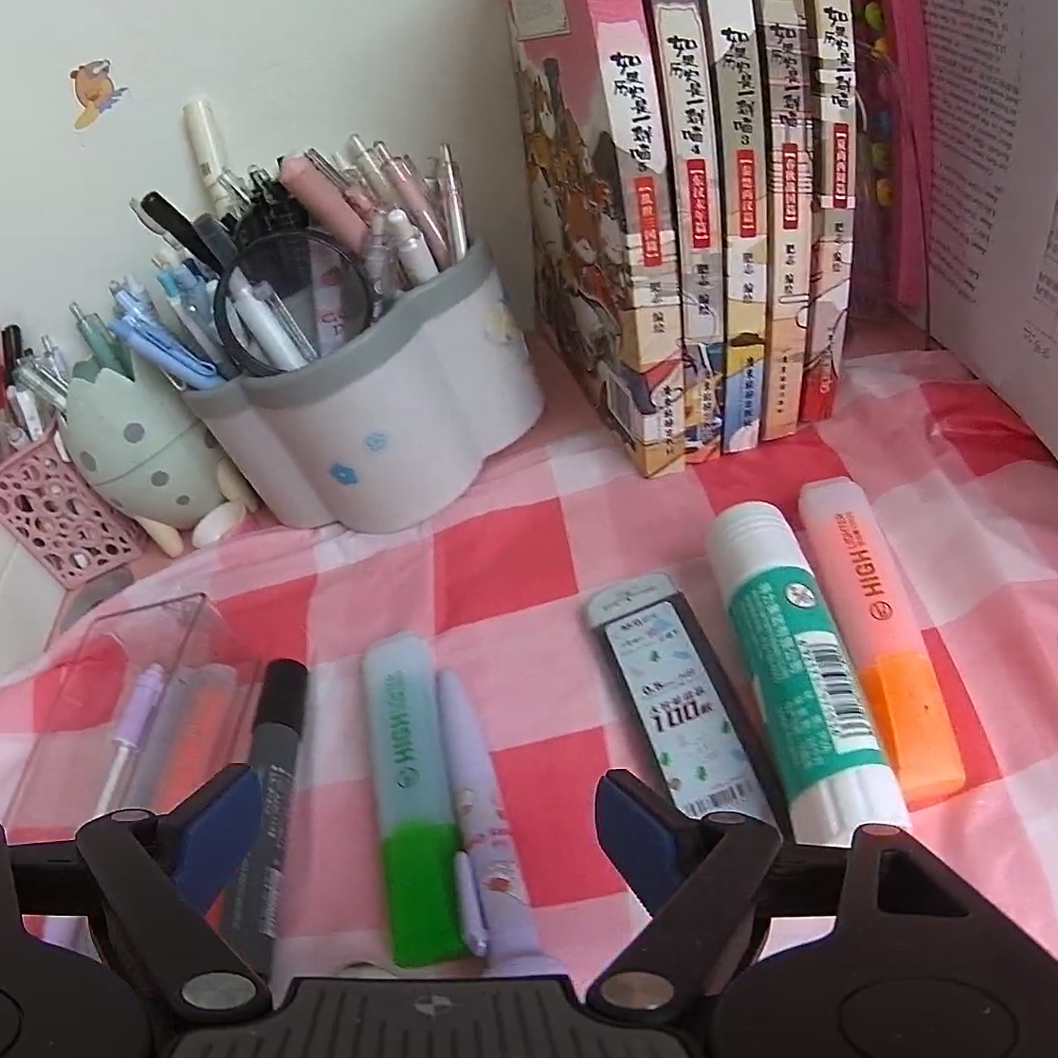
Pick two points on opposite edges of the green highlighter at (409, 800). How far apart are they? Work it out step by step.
Real span: about 2.4 cm
Edge pixels: (375, 804), (452, 796)
Span in pixels = sqrt((452 - 375)^2 + (804 - 796)^2) = 77 px
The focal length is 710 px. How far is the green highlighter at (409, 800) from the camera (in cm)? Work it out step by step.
Distance = focal length * real span / span in pixels = 710 * 2.4 / 77 = 22.1 cm
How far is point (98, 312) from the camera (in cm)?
34.7
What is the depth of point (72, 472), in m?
0.35
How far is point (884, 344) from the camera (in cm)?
25.4
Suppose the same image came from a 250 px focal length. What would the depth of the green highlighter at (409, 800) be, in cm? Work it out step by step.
Distance = focal length * real span / span in pixels = 250 * 2.4 / 77 = 7.8 cm
